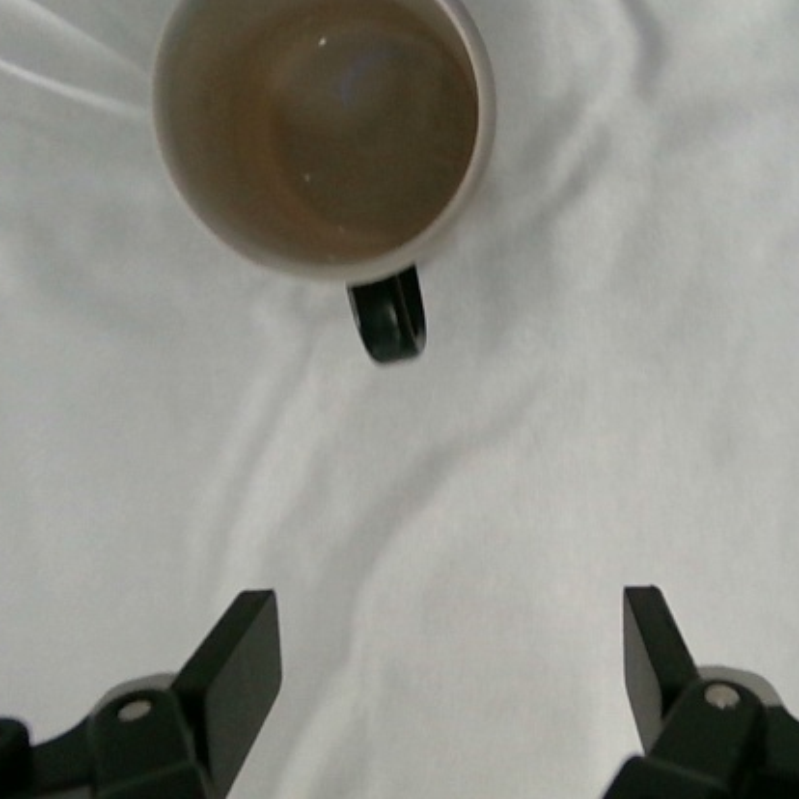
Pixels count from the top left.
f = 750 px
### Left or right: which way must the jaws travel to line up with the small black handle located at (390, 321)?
left

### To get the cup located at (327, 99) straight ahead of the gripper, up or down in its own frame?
up

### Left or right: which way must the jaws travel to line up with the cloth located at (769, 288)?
right

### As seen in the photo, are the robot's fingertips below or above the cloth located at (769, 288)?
below

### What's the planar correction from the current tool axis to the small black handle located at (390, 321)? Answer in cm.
left: 2.5 centimeters; up: 5.5 centimeters

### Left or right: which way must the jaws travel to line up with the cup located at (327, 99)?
left

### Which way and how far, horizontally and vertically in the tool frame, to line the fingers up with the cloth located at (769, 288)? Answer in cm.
right: 11.9 centimeters; up: 6.4 centimeters

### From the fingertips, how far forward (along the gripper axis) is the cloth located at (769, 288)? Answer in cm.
14.0 centimeters

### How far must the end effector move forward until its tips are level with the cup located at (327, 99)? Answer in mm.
131 millimeters

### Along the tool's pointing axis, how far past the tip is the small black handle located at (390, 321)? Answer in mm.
94 millimeters

